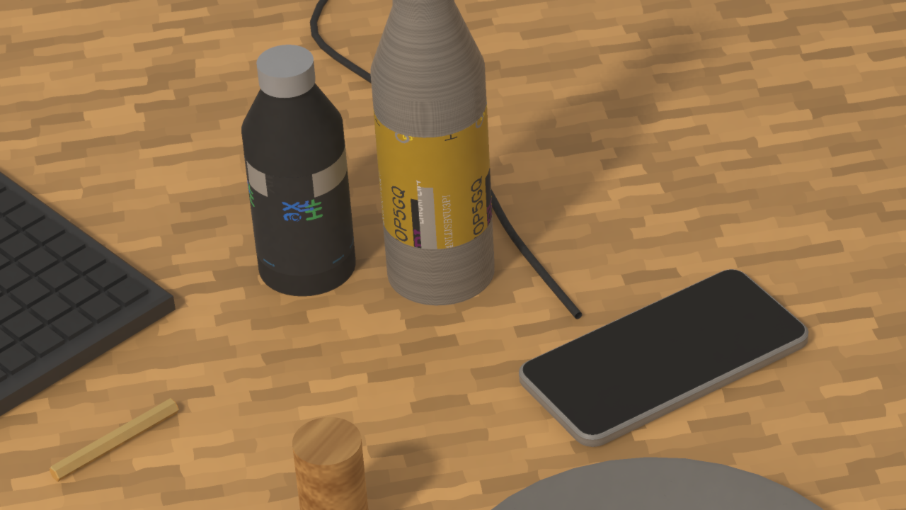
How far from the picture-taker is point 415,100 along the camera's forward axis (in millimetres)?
1312

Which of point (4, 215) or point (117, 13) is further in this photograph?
point (117, 13)

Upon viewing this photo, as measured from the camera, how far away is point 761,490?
4.094ft

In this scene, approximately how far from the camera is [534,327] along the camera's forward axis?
1.381 meters

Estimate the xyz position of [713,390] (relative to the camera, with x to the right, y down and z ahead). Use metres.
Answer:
(0.136, 0.071, 1.333)

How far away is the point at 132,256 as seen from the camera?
1.445 metres

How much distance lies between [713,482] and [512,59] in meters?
0.406

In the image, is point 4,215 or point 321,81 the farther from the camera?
point 321,81

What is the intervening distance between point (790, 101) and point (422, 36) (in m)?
0.316

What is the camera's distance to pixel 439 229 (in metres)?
1.365

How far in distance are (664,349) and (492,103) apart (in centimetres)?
25.4

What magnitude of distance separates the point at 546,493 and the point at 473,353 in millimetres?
135

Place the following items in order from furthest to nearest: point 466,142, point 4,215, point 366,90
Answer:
point 366,90 > point 4,215 > point 466,142

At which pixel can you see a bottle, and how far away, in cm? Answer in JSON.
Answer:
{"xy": [297, 178], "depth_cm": 135.8}

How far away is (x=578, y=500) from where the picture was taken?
4.116 feet

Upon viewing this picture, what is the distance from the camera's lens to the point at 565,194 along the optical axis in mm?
1469

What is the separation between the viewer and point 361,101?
154.9 cm

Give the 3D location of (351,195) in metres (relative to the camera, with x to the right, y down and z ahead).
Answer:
(-0.059, -0.035, 1.478)
